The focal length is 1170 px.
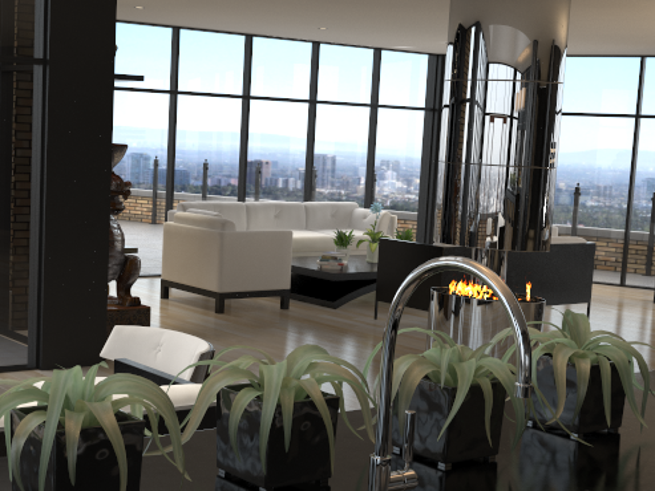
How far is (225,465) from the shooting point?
6.39 feet

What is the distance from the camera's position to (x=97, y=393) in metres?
1.74

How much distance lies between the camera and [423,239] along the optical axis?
15505 millimetres

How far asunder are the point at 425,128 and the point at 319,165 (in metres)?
1.81

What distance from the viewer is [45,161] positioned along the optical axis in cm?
753

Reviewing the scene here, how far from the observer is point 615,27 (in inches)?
434

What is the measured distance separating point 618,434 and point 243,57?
448 inches

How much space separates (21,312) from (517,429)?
19.8 ft

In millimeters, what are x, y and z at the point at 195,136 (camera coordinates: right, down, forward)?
(-1475, -1222, 13095)

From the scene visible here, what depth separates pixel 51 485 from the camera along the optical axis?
162 cm

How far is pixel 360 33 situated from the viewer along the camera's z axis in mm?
12779

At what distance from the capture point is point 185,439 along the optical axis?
186 centimetres

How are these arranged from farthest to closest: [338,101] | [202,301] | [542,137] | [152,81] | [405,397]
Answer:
[338,101] > [152,81] > [202,301] > [542,137] > [405,397]

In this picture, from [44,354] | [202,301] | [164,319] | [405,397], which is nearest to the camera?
[405,397]

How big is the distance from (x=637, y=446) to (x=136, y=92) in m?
10.7

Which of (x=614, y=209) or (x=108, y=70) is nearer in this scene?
(x=108, y=70)

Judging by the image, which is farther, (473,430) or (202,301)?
(202,301)

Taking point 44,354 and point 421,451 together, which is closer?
point 421,451

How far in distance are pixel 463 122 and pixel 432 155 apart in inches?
271

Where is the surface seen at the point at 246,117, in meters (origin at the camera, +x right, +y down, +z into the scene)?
(-0.93, -1.46, 13.46)

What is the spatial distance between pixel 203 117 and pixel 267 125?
0.90m

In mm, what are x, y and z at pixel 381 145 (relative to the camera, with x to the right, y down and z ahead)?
(672, -1254, 14909)

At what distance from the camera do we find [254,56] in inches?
531
